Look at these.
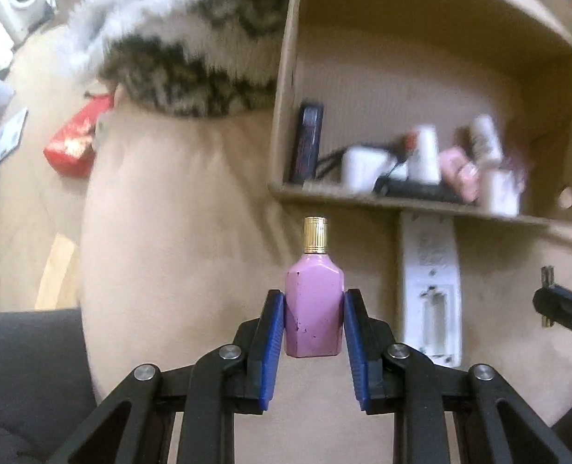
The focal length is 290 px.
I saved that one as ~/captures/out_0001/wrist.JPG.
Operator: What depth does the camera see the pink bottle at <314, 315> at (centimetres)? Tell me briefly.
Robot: 11.1 cm or so.
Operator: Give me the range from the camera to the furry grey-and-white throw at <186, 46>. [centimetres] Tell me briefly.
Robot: 18.9 cm from the camera.
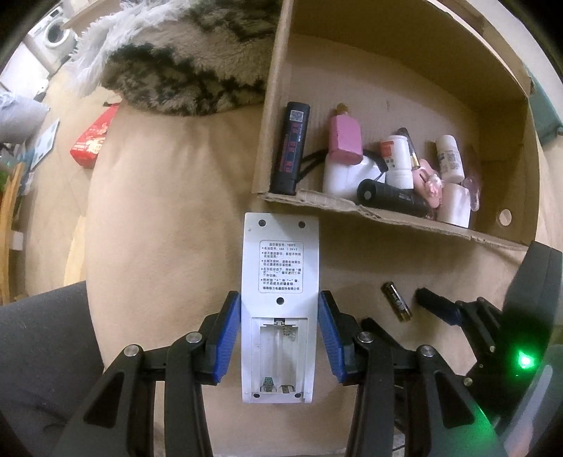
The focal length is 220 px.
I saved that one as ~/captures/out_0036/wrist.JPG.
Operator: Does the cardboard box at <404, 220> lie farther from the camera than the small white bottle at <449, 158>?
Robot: no
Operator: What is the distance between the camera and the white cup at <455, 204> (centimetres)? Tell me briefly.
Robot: About 16.1 cm from the camera.
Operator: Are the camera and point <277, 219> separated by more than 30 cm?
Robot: no
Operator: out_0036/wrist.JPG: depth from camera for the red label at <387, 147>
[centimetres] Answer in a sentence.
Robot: The depth is 15.7 cm.
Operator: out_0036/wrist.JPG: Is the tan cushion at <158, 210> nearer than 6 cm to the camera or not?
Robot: no
